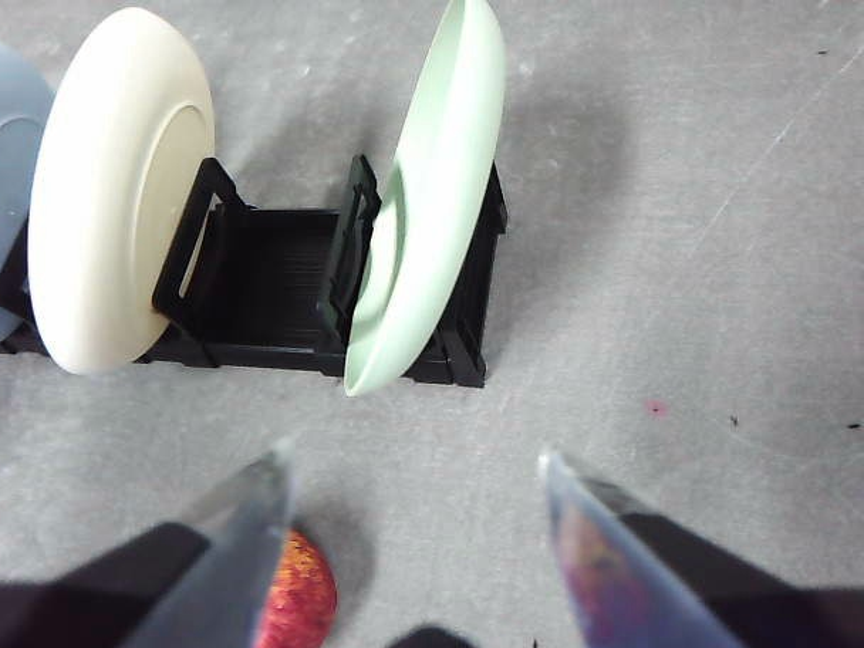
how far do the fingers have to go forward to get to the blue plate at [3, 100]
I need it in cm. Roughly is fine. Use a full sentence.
Projected onto the approach axis, the distance from the fingertips to the blue plate at [3, 100] comes to 27cm.
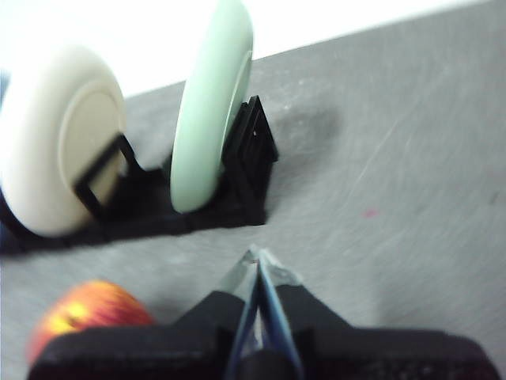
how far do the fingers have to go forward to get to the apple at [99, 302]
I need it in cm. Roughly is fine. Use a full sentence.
Projected onto the approach axis, the distance from the fingertips to the apple at [99, 302] comes to 7cm.
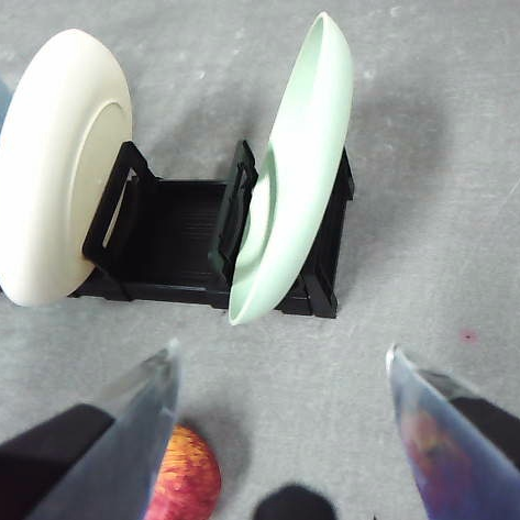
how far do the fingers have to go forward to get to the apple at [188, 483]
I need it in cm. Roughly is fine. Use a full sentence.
Projected onto the approach axis, the distance from the fingertips to the apple at [188, 483] comes to 11cm.
